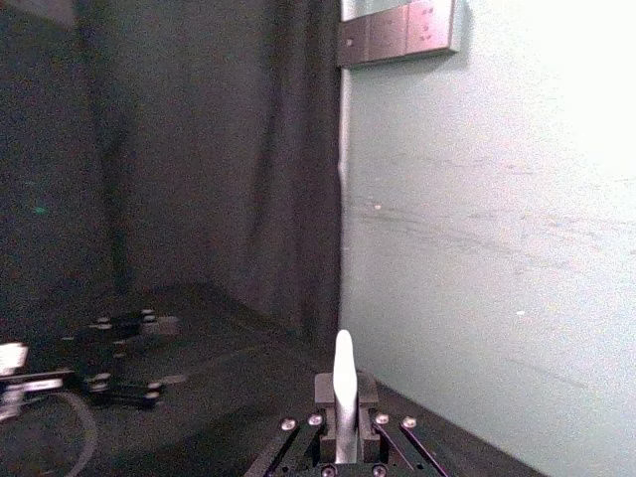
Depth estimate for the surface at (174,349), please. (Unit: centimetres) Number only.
60.2
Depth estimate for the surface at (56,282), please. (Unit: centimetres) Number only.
73.2
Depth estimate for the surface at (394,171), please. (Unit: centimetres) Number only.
82.6
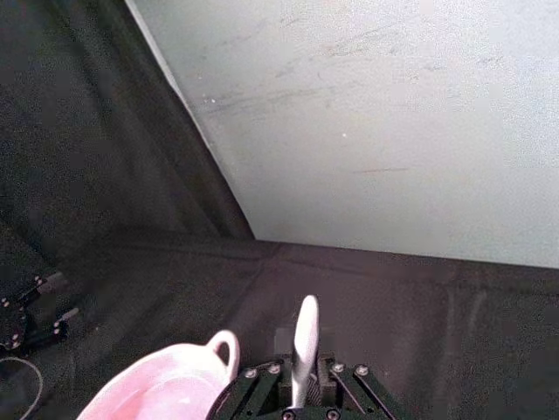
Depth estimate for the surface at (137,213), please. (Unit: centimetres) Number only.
95.9
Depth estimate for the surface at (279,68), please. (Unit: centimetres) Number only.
71.3
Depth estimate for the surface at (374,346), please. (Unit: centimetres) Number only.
34.3
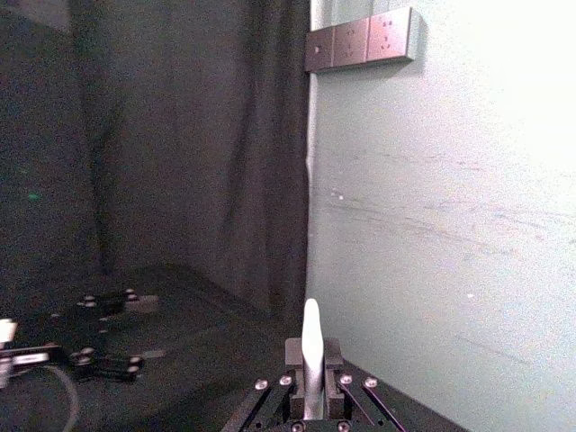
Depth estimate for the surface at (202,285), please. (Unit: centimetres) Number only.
76.7
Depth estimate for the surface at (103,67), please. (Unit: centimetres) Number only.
69.3
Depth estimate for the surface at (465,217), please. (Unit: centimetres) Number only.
66.4
